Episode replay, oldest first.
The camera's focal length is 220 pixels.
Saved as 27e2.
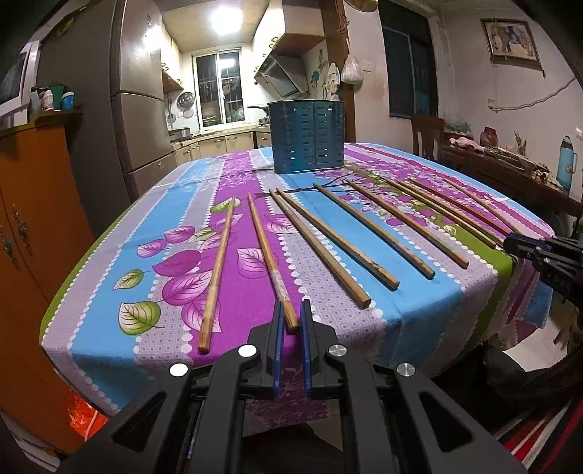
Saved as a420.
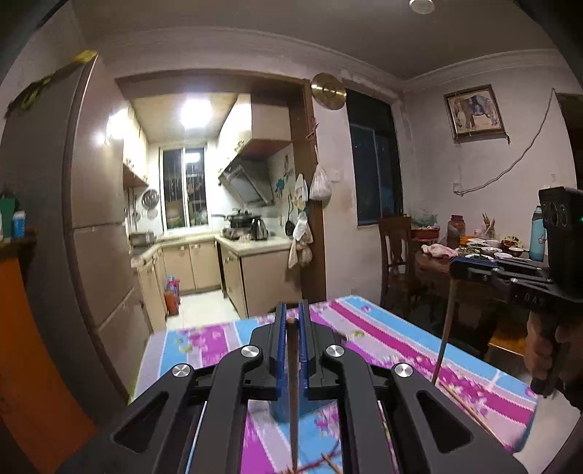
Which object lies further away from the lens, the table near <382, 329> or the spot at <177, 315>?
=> the spot at <177, 315>
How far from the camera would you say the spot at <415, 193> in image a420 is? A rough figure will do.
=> 2.20 m
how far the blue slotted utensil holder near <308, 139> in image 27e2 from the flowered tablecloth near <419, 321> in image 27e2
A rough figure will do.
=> 0.37 m
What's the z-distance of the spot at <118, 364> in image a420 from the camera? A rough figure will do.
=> 0.60 m
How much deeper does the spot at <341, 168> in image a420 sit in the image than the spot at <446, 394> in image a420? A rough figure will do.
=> 1.39 m
